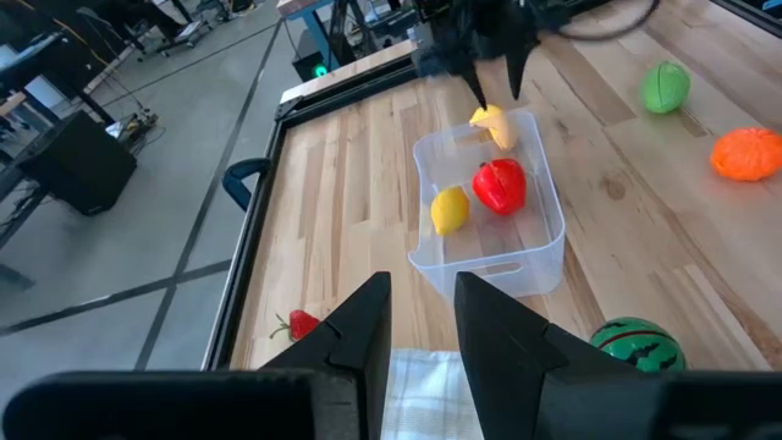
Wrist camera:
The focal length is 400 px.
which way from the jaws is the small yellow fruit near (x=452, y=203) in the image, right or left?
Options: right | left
right
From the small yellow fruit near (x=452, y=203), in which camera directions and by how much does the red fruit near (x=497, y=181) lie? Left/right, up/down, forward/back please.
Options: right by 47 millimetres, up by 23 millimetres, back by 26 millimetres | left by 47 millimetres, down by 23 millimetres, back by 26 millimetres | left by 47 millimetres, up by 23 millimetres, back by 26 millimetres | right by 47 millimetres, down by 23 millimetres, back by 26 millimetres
right by 47 millimetres, up by 23 millimetres, back by 26 millimetres
